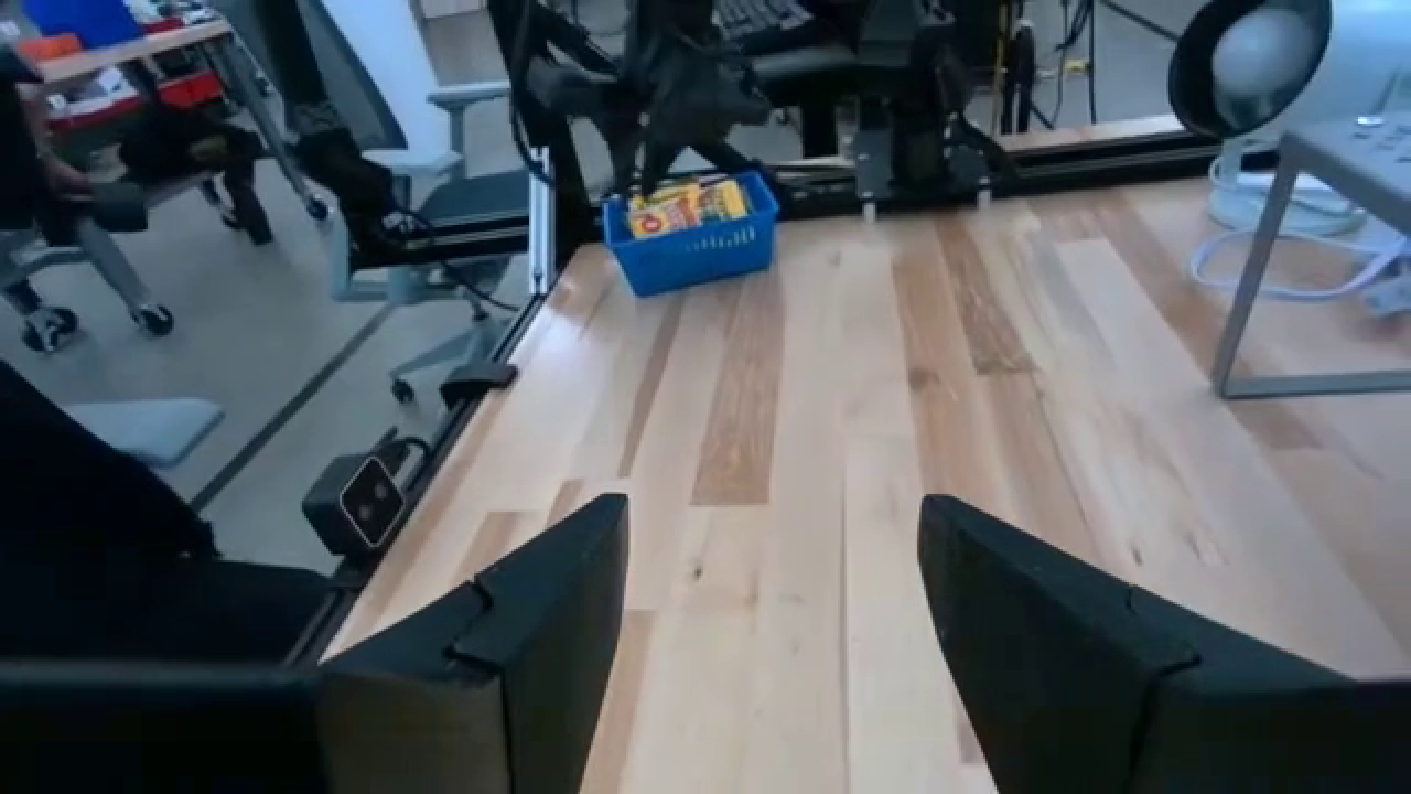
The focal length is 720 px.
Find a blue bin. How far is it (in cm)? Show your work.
Pixel: (722, 250)
Edge pixels: (614, 251), (774, 219)
Span in the image = √((774 - 614)² + (251 - 219)²) = 163 px
Physical span ≈ 14.0 cm
Distance = focal length · physical span / span in the image = 720 · 14.0 / 163 = 61.8 cm
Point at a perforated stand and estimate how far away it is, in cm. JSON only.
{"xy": [1350, 153], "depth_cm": 30.3}
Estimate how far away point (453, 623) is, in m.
0.065
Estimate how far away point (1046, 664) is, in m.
0.072
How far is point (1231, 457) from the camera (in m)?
0.381
